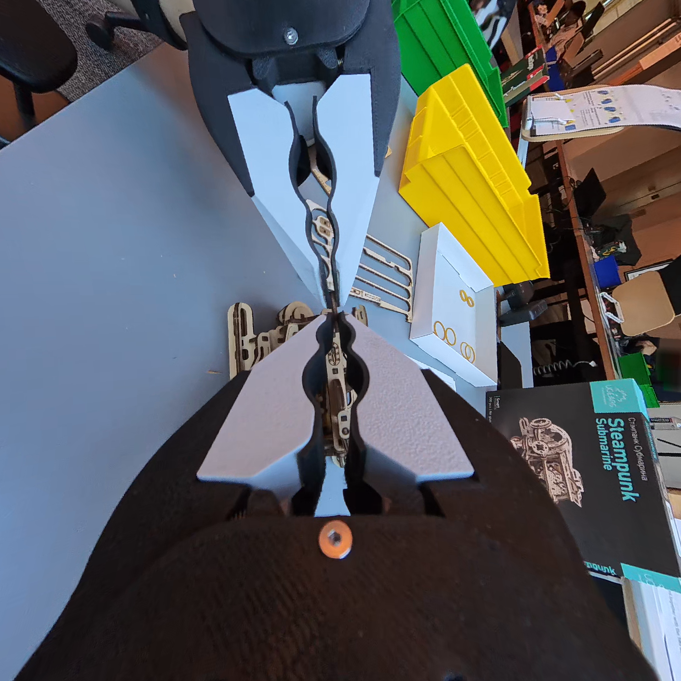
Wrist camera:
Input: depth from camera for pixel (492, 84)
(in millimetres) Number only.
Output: 662
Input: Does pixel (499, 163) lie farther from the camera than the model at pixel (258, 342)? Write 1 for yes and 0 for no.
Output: 1
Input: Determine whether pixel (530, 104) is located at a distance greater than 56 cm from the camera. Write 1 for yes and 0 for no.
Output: 1
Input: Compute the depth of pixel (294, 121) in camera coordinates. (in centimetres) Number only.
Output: 12.7
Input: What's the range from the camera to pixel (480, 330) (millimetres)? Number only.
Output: 475
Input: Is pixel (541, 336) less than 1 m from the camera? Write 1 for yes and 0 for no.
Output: 0
